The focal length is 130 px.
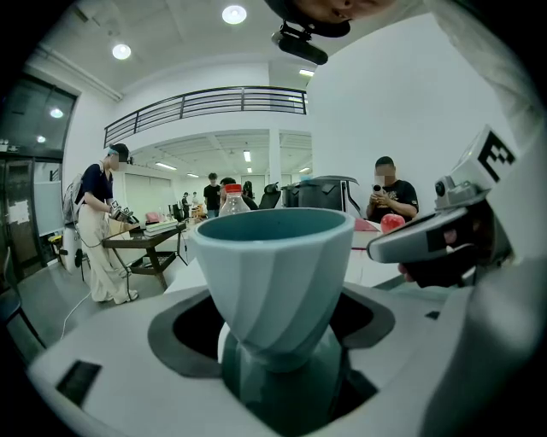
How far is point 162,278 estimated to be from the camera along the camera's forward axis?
829 mm

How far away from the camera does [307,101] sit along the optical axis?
2540 mm

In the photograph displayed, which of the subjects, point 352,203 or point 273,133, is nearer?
point 352,203

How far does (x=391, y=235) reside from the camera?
0.104 meters

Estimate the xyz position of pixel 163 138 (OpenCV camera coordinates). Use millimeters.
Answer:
(-2541, -1876, 2157)

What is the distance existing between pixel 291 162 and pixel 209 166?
11.434ft

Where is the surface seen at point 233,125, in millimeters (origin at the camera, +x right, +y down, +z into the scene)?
(-856, -2013, 2353)

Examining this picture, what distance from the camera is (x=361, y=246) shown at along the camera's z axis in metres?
0.284

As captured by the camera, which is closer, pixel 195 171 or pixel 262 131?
pixel 262 131

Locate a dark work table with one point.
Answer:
[149, 238]

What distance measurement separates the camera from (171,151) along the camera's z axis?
3095mm

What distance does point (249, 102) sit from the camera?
243.8cm

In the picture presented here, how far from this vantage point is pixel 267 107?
2.515 m

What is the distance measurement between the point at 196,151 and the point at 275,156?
2789mm

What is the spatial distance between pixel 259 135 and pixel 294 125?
1.002m

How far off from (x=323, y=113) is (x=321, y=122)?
18.9cm

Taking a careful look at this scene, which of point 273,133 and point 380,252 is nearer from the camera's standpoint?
point 380,252

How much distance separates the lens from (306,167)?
16.405 ft
